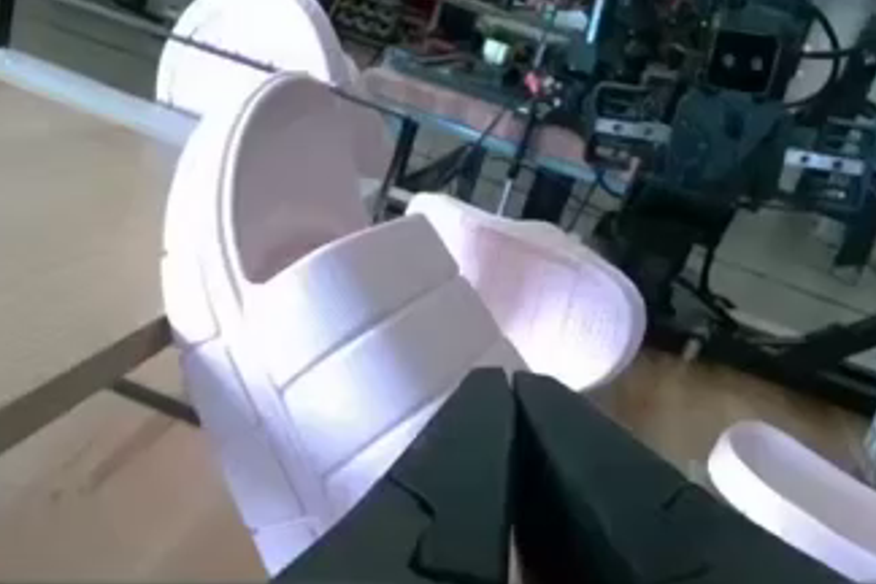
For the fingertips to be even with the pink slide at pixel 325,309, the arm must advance 4in.
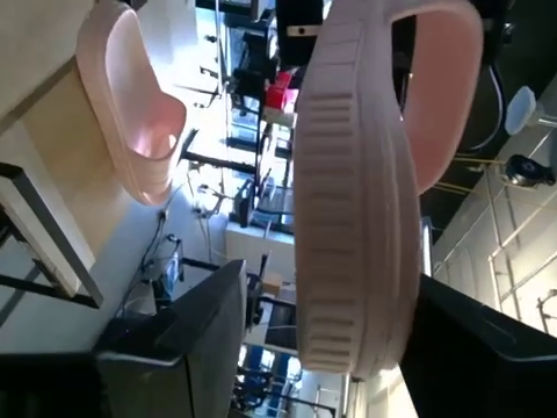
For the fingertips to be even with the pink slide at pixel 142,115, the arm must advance 13in.
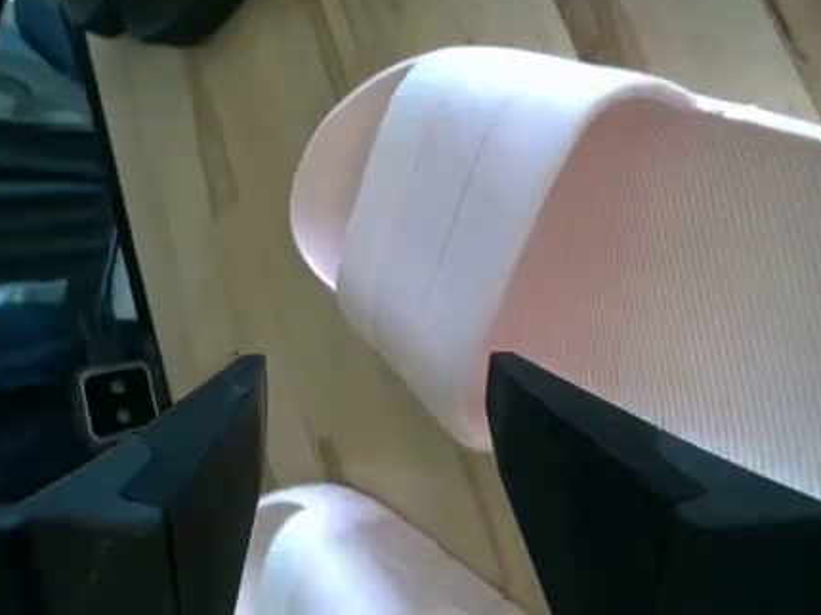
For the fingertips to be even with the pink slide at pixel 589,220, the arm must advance 2in.
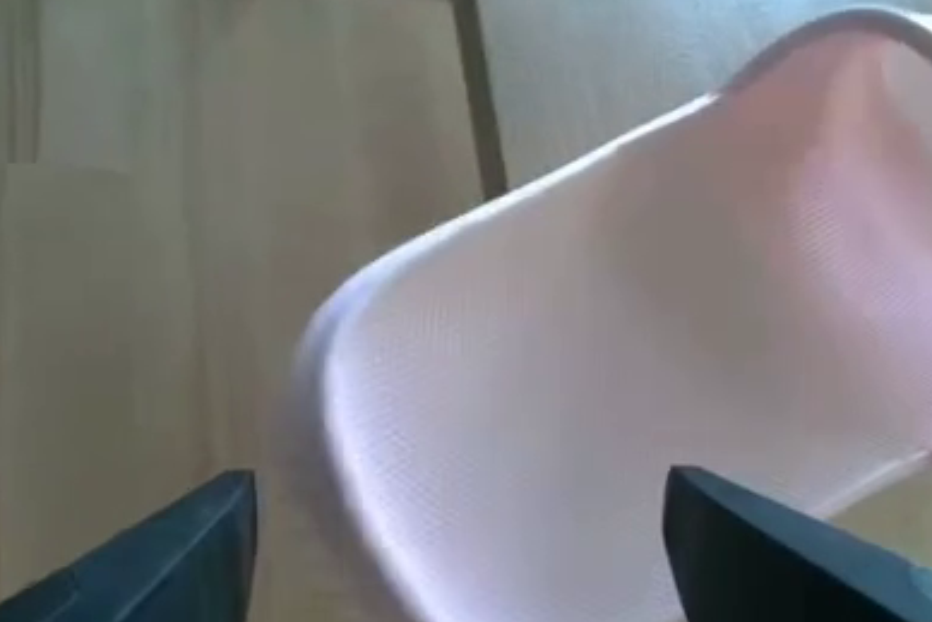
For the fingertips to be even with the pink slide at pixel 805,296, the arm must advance 3in.
